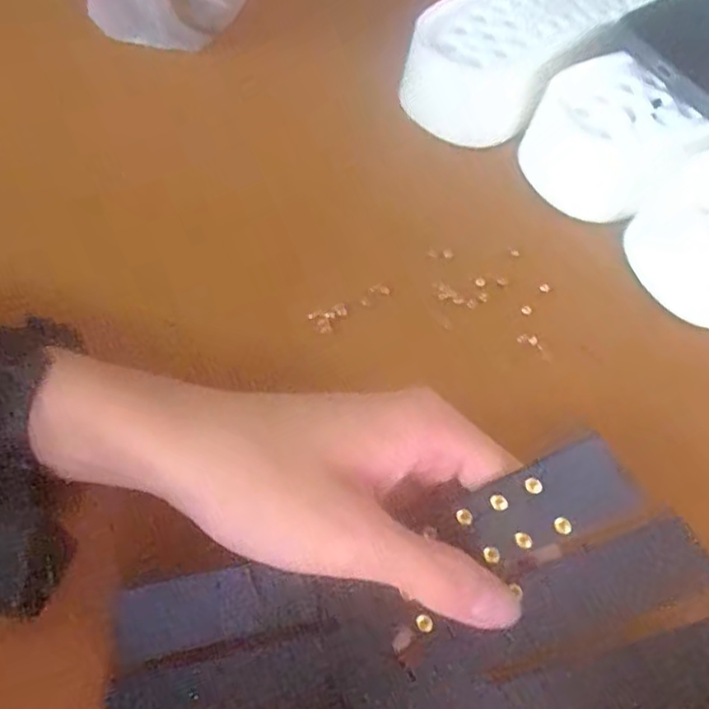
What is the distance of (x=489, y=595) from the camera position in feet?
0.681

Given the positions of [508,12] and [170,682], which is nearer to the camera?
[170,682]

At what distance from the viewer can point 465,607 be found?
0.204m

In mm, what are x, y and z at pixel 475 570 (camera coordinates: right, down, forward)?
(38, 67, 207)

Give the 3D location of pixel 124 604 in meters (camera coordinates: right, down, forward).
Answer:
(-0.082, 0.089, 0.239)

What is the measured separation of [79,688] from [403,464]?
5.39 inches

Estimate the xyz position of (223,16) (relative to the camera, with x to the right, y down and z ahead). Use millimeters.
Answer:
(-80, -208, 389)

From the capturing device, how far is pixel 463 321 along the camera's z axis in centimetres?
30.7

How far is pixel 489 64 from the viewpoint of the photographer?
0.335 meters

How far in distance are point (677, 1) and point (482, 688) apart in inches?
14.88

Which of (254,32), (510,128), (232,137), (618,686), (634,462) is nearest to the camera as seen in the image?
(618,686)

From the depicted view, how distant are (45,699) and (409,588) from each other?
133 mm

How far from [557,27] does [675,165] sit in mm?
106

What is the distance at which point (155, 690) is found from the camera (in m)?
0.229

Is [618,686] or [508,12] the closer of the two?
[618,686]

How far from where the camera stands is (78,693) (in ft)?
0.756

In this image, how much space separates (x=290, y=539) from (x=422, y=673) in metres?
0.068

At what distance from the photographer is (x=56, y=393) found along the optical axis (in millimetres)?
214

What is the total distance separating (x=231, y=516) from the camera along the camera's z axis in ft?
0.664

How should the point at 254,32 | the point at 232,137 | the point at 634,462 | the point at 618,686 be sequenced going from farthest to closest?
the point at 232,137 > the point at 254,32 > the point at 634,462 > the point at 618,686

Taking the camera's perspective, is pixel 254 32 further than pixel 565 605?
Yes

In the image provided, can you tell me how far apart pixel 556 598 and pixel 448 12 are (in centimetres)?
29.9

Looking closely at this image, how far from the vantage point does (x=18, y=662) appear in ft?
0.761
